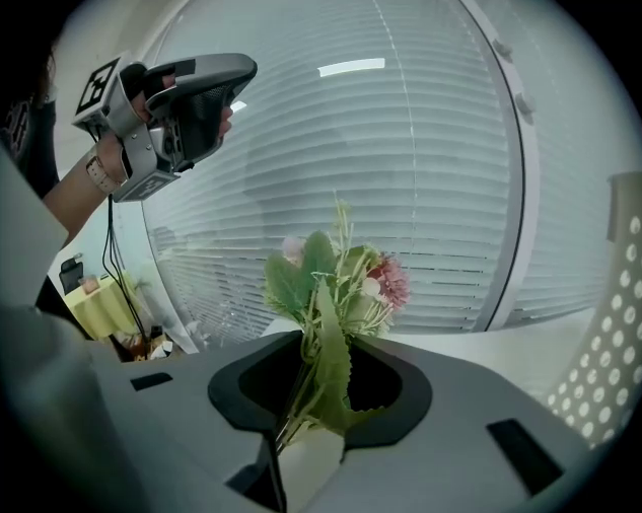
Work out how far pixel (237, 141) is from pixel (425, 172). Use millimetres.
492 millimetres.
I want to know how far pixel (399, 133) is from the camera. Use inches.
9.5 inches.
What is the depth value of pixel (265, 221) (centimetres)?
40.7 centimetres.
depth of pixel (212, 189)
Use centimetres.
43.2 centimetres.
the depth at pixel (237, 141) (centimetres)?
34.8 centimetres.
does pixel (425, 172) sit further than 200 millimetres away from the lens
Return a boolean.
True
